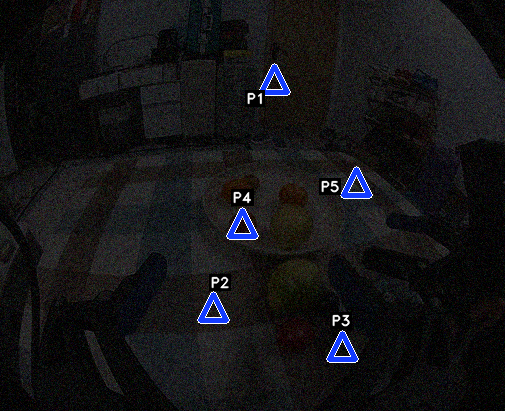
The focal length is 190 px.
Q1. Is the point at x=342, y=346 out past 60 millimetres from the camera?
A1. yes

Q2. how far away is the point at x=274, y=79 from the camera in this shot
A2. 2015 millimetres

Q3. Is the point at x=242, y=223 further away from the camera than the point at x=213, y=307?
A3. yes

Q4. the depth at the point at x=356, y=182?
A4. 412 millimetres

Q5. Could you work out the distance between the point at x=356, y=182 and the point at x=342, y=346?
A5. 372 millimetres

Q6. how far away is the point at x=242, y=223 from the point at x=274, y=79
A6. 2329 millimetres

